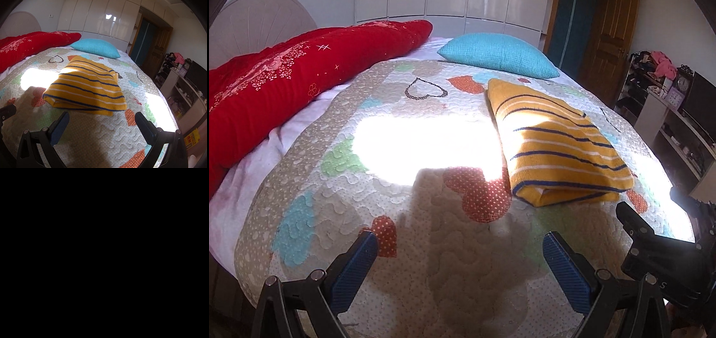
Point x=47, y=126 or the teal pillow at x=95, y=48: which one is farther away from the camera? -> teal pillow at x=95, y=48
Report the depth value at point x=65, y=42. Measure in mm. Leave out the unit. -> 732
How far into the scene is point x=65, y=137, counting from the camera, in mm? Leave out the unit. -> 131
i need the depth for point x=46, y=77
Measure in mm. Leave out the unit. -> 262
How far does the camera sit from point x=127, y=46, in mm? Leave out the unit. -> 2348
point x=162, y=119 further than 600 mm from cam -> no
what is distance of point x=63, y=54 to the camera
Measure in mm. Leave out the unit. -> 493
